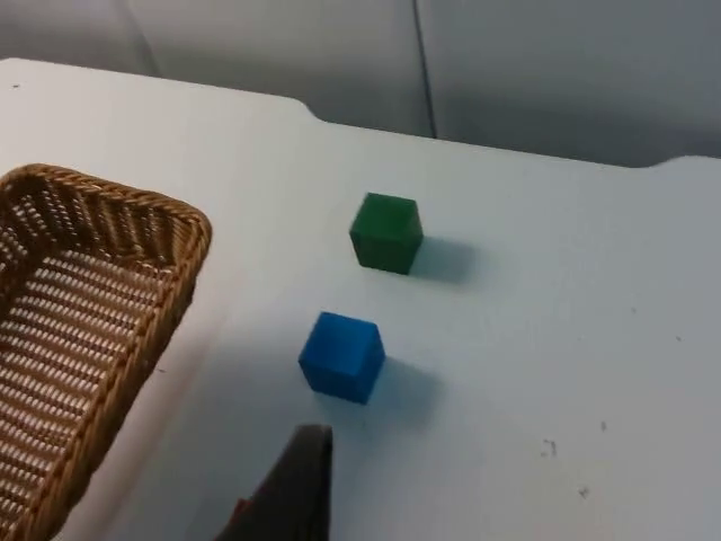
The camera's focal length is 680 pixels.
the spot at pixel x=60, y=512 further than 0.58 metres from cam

no

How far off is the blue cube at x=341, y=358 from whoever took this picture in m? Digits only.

0.543

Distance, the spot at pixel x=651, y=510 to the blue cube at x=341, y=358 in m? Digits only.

0.247

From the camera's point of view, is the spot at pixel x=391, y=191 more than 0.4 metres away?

yes

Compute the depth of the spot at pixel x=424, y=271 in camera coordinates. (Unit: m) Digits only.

0.645

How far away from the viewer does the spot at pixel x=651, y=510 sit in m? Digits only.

0.485

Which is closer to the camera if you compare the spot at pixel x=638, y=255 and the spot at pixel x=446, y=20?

spot at pixel x=638, y=255

